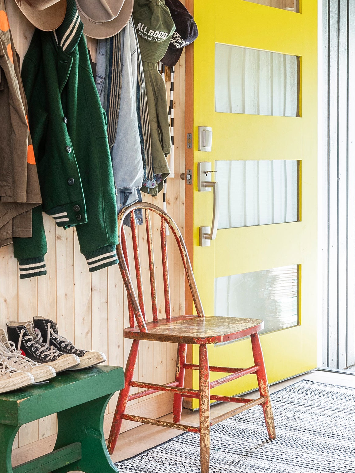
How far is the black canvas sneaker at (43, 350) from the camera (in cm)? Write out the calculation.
Edges: (8, 323), (74, 367)
True size parallel to the image plane ≈ 25.2 cm
Size in pixels = √((74 - 8)² + (367 - 323)²) = 79 px
Focal length ≈ 890 px
Depth = focal length · true size / size in pixels = 890 · 25.2 / 79 = 283.9 cm
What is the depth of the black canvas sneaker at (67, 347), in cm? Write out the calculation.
Edges: (33, 318), (102, 362)
True size parallel to the image plane ≈ 26.8 cm
Size in pixels = √((102 - 33)² + (362 - 318)²) = 82 px
Depth = focal length · true size / size in pixels = 890 · 26.8 / 82 = 290.9 cm
